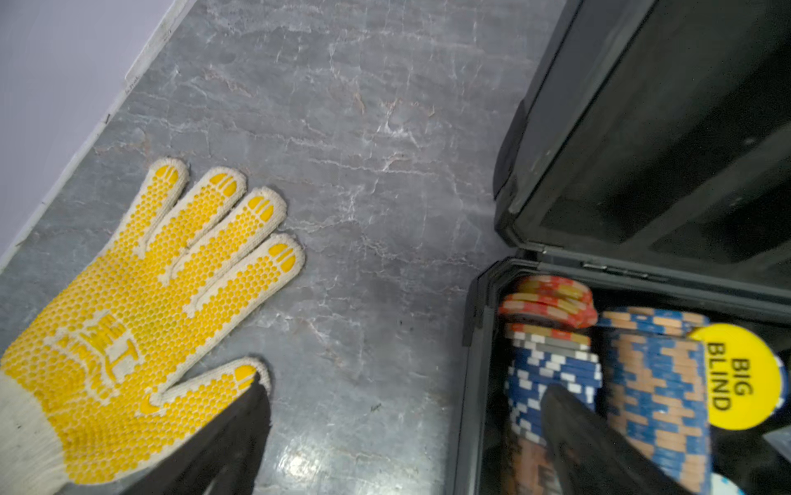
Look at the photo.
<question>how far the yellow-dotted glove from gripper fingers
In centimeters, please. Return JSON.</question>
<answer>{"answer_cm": 19.9}</answer>
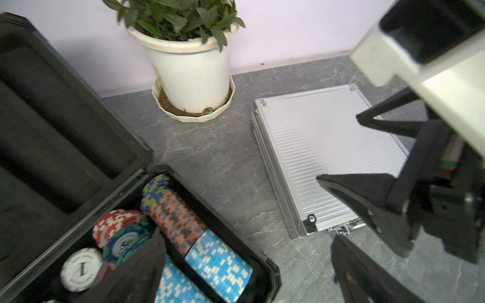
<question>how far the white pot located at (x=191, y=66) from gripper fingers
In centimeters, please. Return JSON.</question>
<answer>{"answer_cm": 24.0}</answer>
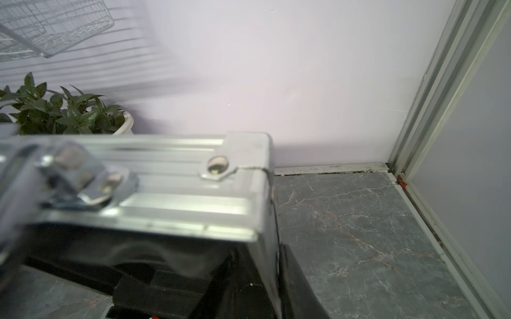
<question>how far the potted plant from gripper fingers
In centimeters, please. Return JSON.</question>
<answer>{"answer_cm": 31.8}</answer>
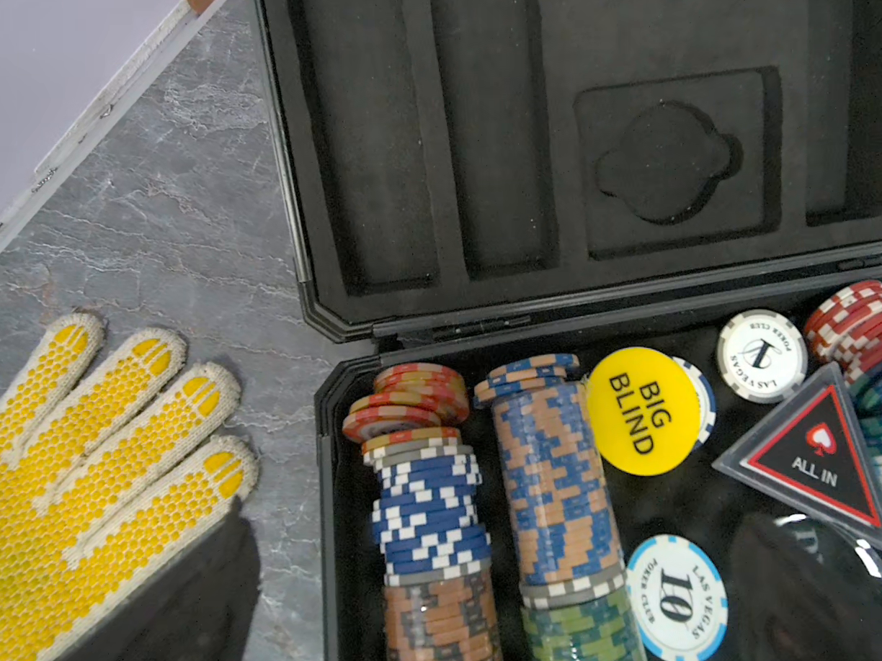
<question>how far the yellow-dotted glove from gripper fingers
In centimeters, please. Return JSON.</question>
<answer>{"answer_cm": 22.1}</answer>
